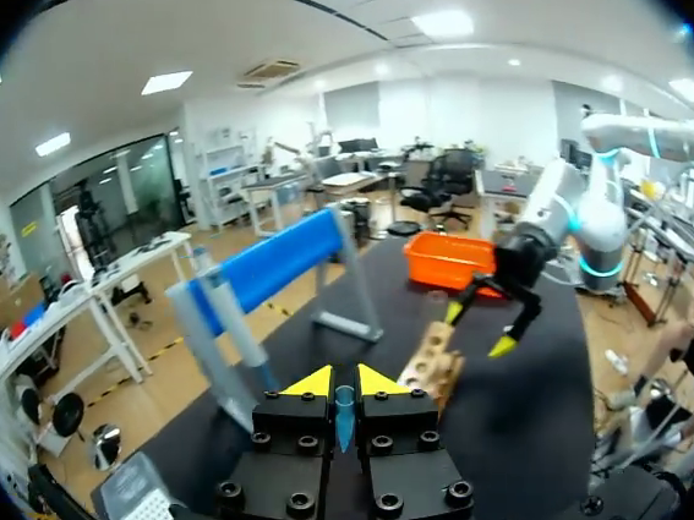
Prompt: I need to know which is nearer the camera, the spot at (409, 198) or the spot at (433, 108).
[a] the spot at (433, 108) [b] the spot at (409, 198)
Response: b

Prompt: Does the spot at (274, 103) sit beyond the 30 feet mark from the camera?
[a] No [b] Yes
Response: a

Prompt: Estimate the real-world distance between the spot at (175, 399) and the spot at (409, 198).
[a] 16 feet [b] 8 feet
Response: b

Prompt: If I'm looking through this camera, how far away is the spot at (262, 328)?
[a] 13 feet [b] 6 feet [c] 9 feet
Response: b

